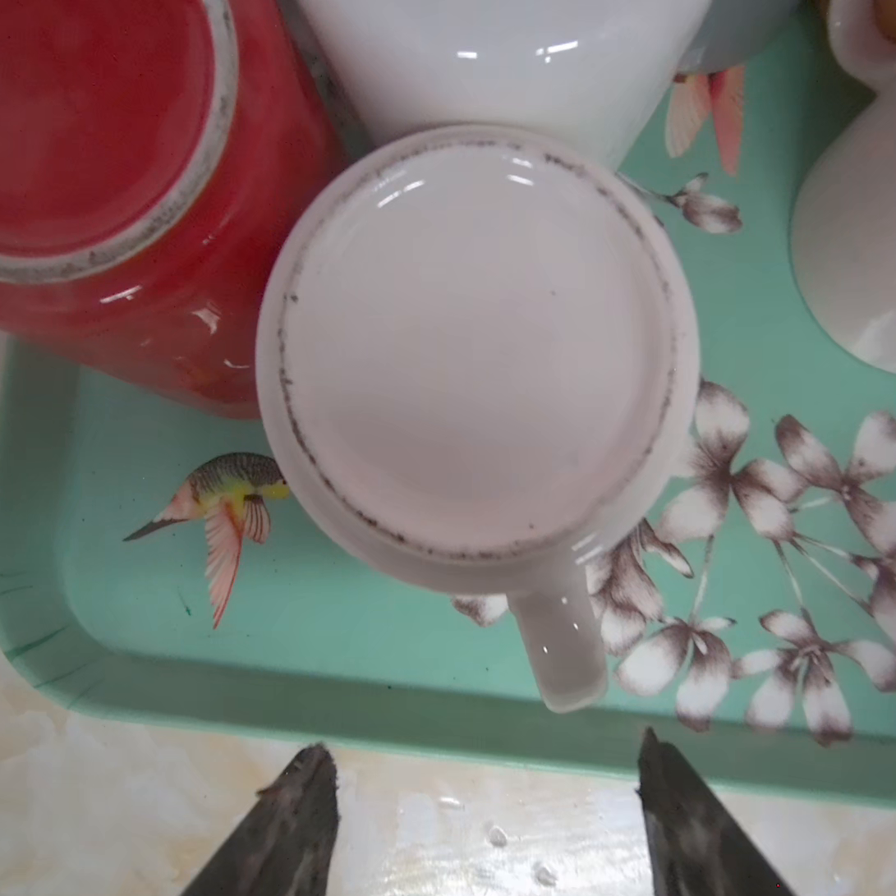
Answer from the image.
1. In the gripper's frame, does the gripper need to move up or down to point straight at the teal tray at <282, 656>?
down
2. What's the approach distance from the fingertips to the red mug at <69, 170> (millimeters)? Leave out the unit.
40
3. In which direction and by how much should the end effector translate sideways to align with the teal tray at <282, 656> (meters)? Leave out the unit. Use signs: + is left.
0.064
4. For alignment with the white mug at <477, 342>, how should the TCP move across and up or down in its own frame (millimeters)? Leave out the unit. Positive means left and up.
(1, 63)
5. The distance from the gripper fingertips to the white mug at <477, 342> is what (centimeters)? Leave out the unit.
7.2
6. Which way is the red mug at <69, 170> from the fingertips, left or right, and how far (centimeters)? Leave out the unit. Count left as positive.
6.8
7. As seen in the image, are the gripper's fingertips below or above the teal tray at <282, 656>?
below
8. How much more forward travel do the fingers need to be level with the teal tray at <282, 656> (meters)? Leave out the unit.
0.071
